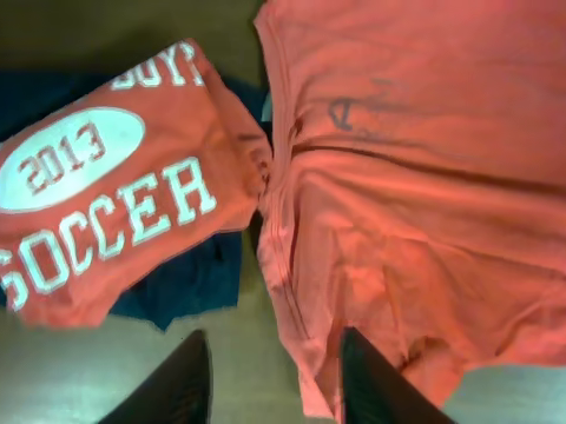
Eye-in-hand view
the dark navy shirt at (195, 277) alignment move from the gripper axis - 7.3 cm to the left, 12.8 cm down
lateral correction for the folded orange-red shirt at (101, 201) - Left
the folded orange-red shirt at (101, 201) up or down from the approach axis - Down
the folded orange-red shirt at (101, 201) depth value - 31.7 cm
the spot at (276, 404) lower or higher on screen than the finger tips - Lower
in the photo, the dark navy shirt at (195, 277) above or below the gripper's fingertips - Above
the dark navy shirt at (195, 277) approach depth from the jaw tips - 20.8 cm
